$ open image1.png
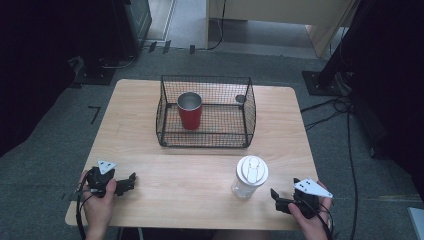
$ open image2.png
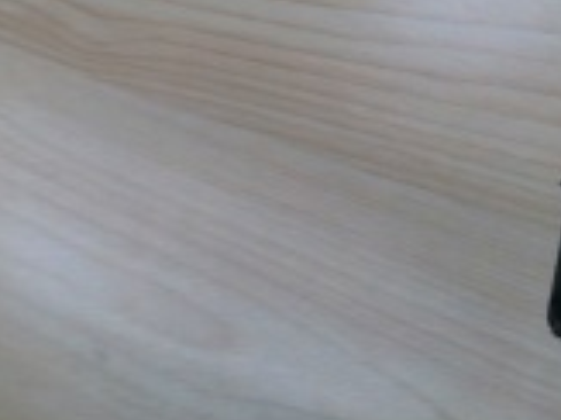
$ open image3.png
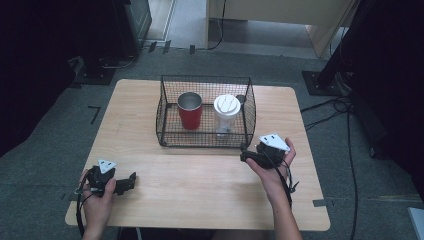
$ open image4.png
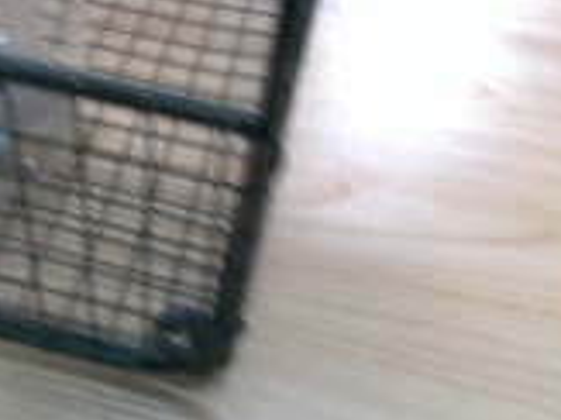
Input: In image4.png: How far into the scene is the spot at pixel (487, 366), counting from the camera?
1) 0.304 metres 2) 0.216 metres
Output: 2
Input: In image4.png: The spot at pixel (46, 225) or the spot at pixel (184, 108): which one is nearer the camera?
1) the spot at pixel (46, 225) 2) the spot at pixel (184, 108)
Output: 2
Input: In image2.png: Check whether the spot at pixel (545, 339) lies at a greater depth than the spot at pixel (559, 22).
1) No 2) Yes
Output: 1
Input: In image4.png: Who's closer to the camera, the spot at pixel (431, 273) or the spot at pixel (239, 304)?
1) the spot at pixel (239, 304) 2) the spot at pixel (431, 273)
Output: 1
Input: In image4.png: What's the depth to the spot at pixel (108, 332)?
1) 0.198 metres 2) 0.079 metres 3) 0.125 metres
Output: 1
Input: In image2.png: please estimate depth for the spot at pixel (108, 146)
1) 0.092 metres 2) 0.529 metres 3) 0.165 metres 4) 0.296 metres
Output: 3
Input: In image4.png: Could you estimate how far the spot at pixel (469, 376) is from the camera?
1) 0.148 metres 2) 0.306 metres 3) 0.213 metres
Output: 3
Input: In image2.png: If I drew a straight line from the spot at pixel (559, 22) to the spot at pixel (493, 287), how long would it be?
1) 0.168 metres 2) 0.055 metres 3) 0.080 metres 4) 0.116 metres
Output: 3
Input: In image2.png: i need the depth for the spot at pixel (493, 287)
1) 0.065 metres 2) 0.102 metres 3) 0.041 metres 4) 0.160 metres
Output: 4
